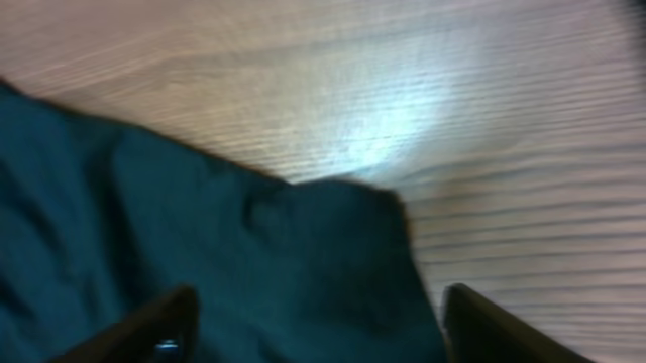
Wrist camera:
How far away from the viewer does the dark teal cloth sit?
26 centimeters
